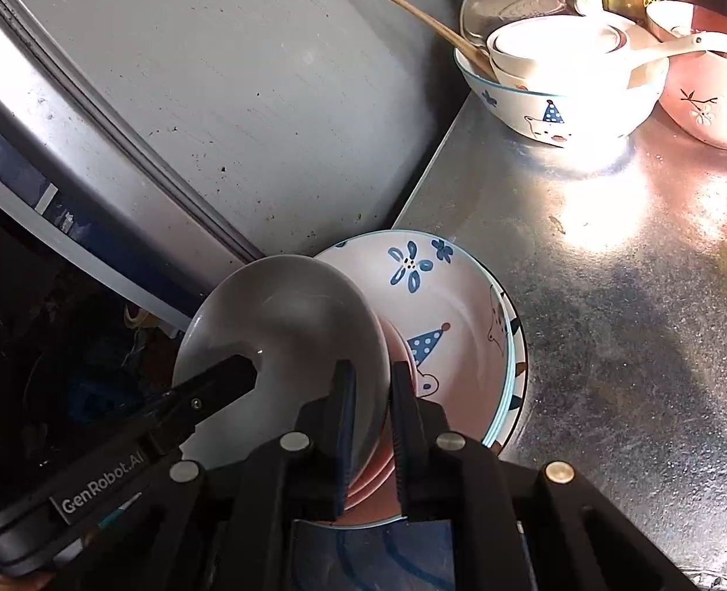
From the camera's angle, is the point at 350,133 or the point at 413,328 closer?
the point at 413,328

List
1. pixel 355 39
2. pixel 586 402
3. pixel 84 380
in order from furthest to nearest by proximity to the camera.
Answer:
pixel 84 380 → pixel 355 39 → pixel 586 402

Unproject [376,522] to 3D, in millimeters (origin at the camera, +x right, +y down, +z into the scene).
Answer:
(6, 102, 137)

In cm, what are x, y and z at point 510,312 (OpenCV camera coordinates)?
(7.3, 0.9, 16.5)

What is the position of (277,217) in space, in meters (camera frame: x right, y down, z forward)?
(-0.071, -0.064, 0.281)

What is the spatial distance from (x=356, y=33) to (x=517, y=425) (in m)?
0.354

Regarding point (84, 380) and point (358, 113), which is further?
point (84, 380)

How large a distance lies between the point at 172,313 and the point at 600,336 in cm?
81.8

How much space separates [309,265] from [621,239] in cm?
22.5

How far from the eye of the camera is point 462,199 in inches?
11.53

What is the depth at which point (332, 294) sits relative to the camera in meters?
0.146

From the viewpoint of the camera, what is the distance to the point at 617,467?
0.498ft

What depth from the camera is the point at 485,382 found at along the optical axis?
165 mm

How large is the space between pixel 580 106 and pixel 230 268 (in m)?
0.284

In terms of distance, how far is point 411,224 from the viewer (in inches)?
12.01

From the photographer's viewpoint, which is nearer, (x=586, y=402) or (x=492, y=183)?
(x=586, y=402)

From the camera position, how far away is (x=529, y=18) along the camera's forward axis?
9.30 inches

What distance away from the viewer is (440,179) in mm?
315

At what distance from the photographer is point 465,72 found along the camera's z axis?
0.235 metres

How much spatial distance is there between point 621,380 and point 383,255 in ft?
0.593

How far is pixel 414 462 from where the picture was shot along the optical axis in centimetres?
7.3

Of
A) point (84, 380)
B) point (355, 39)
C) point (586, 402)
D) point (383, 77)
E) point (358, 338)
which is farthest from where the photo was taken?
point (84, 380)

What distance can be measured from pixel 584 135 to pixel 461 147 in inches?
5.32
